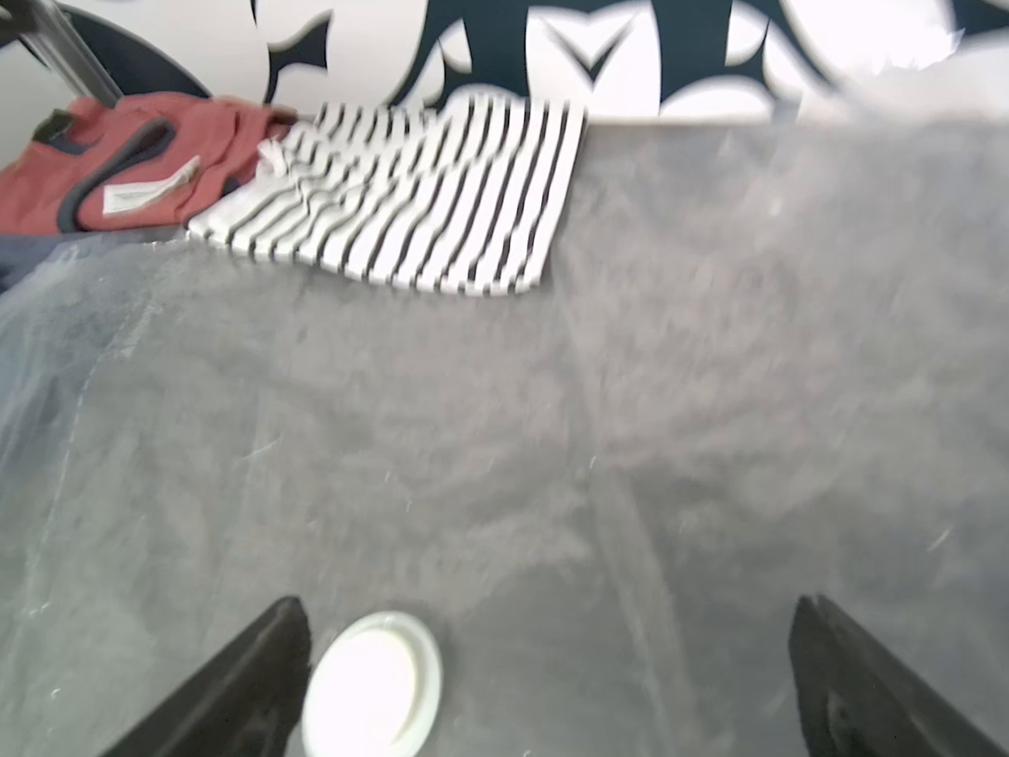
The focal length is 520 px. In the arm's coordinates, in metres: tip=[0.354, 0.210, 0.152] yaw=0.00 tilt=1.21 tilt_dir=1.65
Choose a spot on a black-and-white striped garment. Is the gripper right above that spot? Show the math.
Black-and-white striped garment: pixel (407, 198)
Where the gripper would land: (635, 728)
Error right in the image ≈ -0.153 m
Error up in the image ≈ 0.314 m
Image right, in the arm's axes = (cos(yaw), sin(yaw)) = (cos(0.00), sin(0.00)) = (1.000, 0.000)
Image up, in the arm's axes = (-sin(yaw), cos(yaw)) = (0.000, 1.000)
Move = error right × image right + error up × image up = -0.153 × (1.000, 0.000) + 0.314 × (0.000, 1.000) = (-0.153, 0.314) m
New position = tip + move = (0.354, 0.210) + (-0.153, 0.314) = (0.201, 0.524) m
Length of the move = √((-0.153)² + 0.314²) = 0.349 m
Lined up (within 0.02 m)? 0.349 ≥ 0.02, so no
